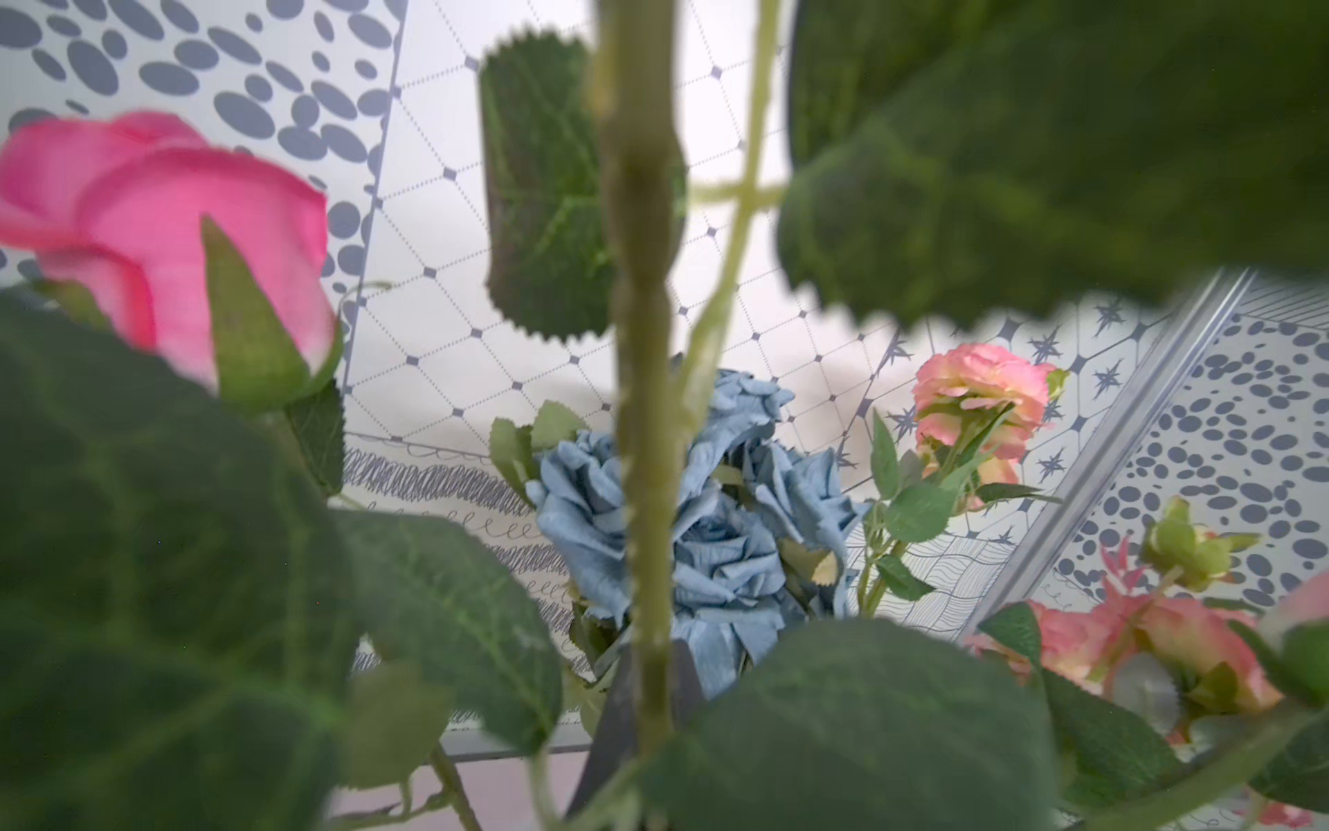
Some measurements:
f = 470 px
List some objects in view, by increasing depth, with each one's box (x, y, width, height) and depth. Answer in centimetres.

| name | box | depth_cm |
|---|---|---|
| pink rose | [0, 112, 336, 280] | 8.0 |
| pink rose | [1112, 598, 170, 115] | 19.3 |
| pink peony flower | [968, 600, 144, 92] | 20.3 |
| blue flower bouquet | [524, 370, 343, 327] | 21.2 |
| pink rose | [914, 343, 142, 103] | 28.6 |

